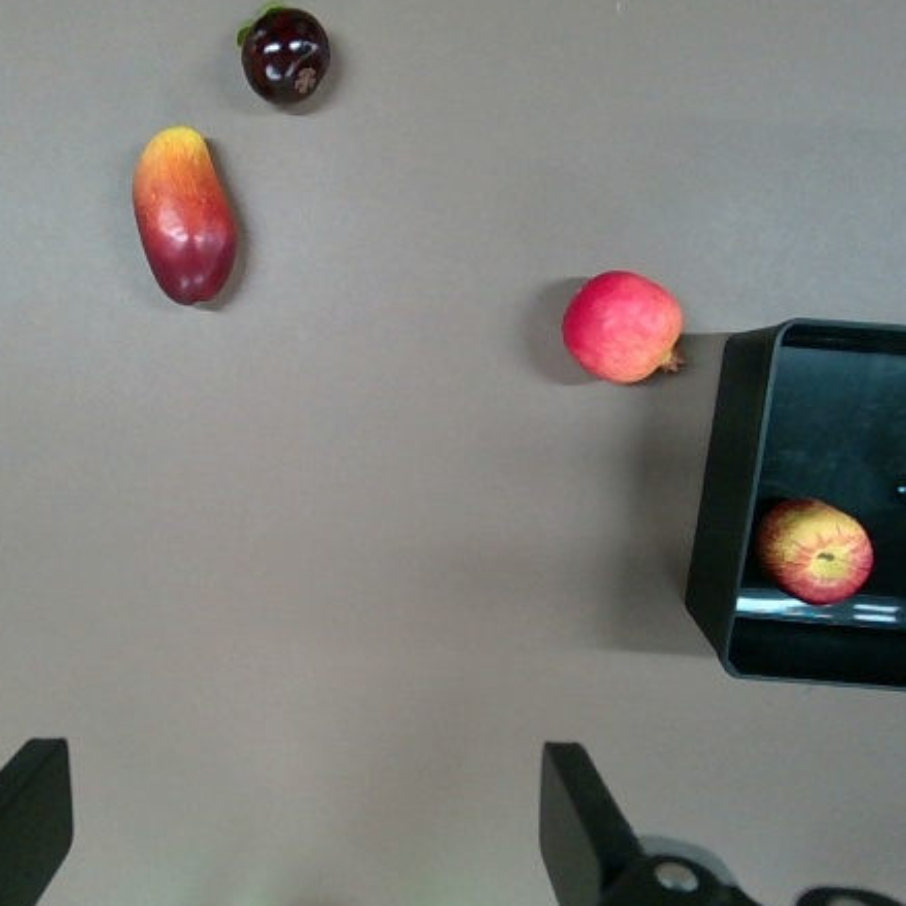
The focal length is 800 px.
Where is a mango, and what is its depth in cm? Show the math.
Pixel: (180, 205)
Opposite edges: (155, 134), (210, 299)
Size in the image = √((210 − 155)² + (299 − 134)²) = 174 px
Real size ≈ 11.7 cm
Distance from the camera = focal length × real size ÷ size in the image = 800 × 11.7 ÷ 174 = 53.8 cm
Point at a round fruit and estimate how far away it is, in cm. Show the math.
Pixel: (622, 318)
Opposite edges: (564, 327), (682, 327)
Size in the image = 682 − 564 = 118 px
Real size ≈ 7.7 cm
Distance from the camera = focal length × real size ÷ size in the image = 800 × 7.7 ÷ 118 = 52.2 cm
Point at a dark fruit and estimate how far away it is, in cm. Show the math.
Pixel: (281, 48)
Opposite edges: (242, 54), (329, 54)
Size in the image = 329 − 242 = 87 px
Real size ≈ 5.8 cm
Distance from the camera = focal length × real size ÷ size in the image = 800 × 5.8 ÷ 87 = 53.3 cm
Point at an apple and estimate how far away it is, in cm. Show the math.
Pixel: (814, 545)
Opposite edges: (789, 593), (836, 508)
Size in the image = √((836 − 789)² + (593 − 508)²) = 97 px
Real size ≈ 6.7 cm
Distance from the camera = focal length × real size ÷ size in the image = 800 × 6.7 ÷ 97 = 55.3 cm
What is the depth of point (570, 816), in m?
0.128
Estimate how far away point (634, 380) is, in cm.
55.5
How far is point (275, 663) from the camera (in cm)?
66.6
